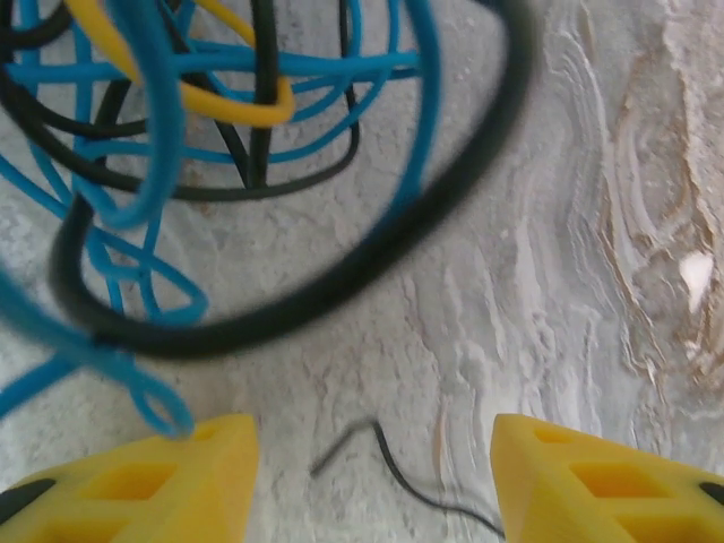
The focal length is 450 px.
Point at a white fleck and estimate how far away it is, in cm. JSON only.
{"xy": [697, 266], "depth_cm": 15.3}
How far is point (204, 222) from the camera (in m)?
0.085
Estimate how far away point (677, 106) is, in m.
0.135
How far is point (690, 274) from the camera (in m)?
0.152
